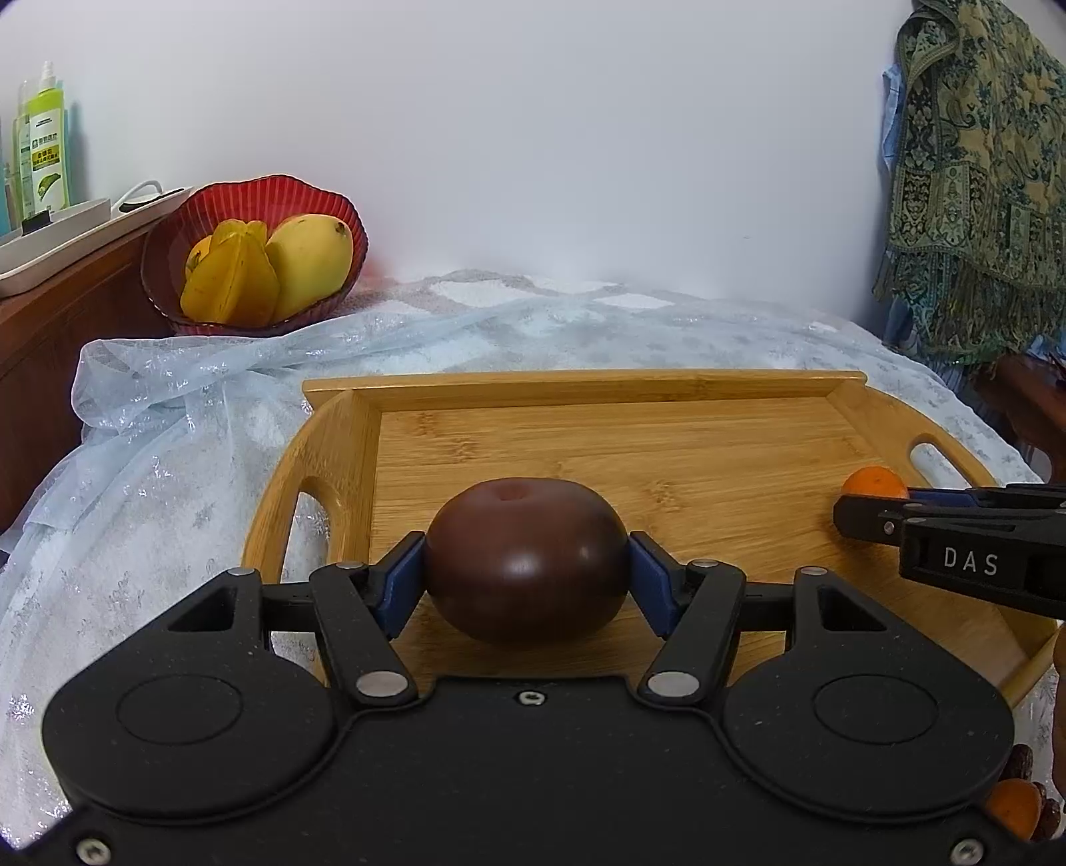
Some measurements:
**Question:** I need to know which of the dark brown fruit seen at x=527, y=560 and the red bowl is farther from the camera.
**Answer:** The red bowl is further away.

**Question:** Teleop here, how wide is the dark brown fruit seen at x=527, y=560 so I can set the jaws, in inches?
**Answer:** Probably around 2.2 inches.

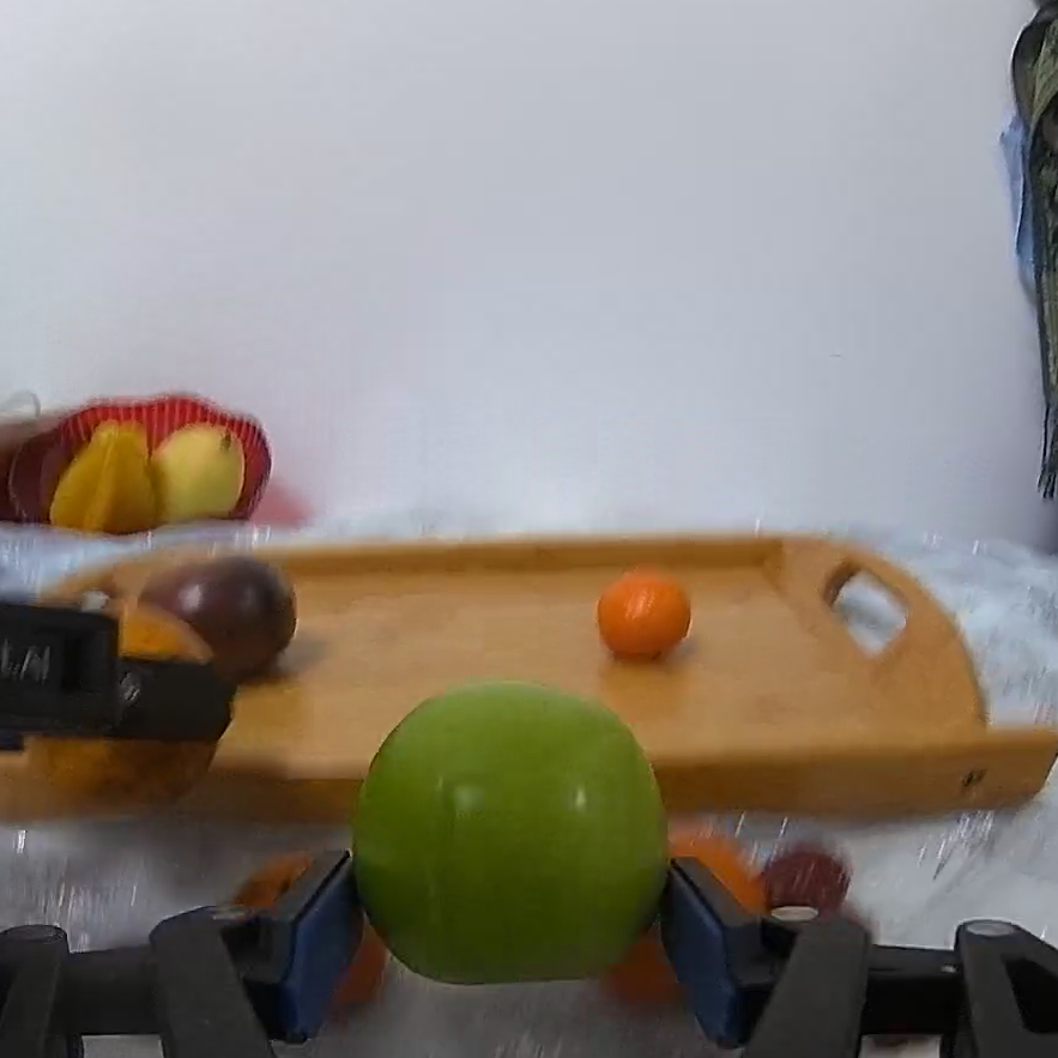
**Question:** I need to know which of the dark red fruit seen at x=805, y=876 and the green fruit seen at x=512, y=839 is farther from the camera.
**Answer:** The dark red fruit is further away.

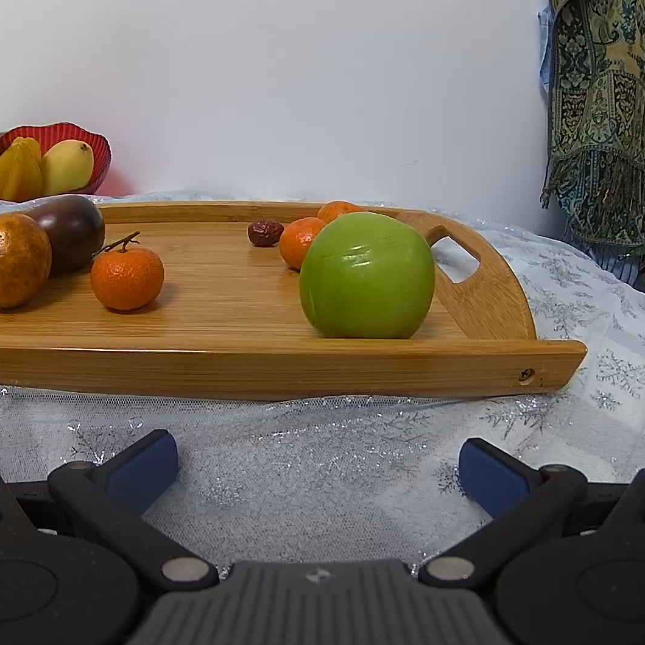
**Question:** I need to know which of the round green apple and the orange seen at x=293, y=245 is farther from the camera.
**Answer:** The orange is further away.

